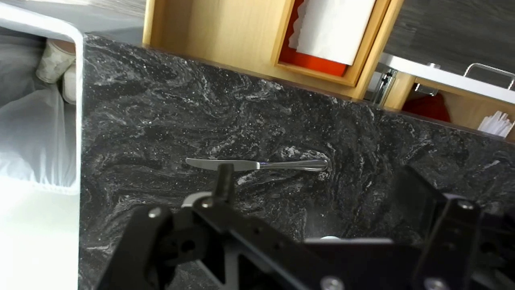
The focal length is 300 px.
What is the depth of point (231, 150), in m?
0.467
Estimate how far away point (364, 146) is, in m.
0.478
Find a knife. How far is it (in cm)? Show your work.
Position in the image: (295, 165)
Edges: (188, 164), (328, 166)
Apparent span = sqrt((328 - 188)^2 + (166 - 164)^2) = 140 px
Real span: about 22.7 cm
Distance from the camera = focal length * real span / apparent span = 300 * 22.7 / 140 = 48.6 cm
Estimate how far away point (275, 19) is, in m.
0.517
